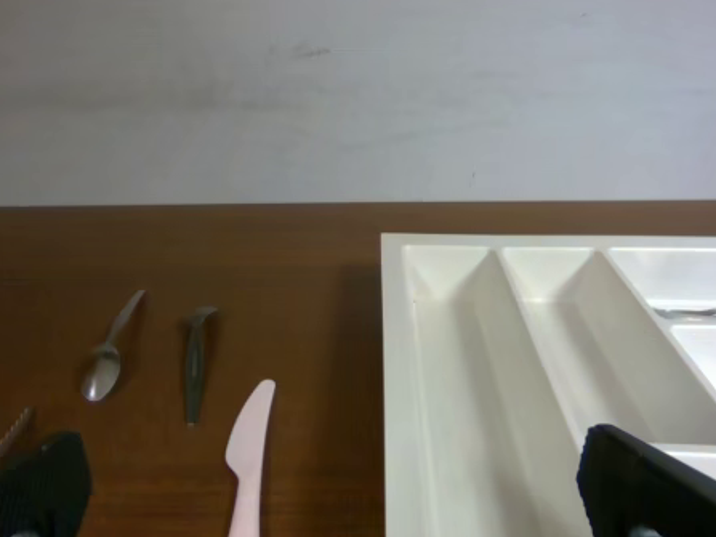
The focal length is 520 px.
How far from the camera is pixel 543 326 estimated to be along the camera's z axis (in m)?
0.415

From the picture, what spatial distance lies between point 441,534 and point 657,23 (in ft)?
1.768

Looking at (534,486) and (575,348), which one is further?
(575,348)

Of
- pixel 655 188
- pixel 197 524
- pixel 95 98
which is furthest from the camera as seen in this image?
pixel 655 188

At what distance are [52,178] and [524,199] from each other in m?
0.556

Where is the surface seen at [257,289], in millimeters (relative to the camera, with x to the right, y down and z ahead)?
(-89, 18, 453)

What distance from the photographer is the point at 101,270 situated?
1.585ft

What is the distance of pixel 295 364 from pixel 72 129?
1.330 feet

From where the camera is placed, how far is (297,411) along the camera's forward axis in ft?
1.084

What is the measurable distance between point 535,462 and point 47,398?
31.1 centimetres

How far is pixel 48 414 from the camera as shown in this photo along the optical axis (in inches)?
12.75

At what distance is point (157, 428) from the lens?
31.6 cm

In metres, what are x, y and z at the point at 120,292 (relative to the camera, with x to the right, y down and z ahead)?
(-0.209, 0.021, 0.450)

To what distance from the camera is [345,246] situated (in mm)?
525

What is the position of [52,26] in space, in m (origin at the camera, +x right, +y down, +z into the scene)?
(-0.314, -0.248, 0.519)

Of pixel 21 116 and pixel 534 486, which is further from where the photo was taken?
pixel 21 116

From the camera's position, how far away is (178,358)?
0.373 m

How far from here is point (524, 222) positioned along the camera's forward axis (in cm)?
57.3

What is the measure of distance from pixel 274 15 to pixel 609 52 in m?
0.347

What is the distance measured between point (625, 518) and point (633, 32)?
1.923 ft

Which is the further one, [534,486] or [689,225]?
[689,225]

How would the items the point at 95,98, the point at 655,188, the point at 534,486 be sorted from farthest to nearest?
the point at 655,188, the point at 95,98, the point at 534,486

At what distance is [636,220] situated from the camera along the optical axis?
0.577 meters
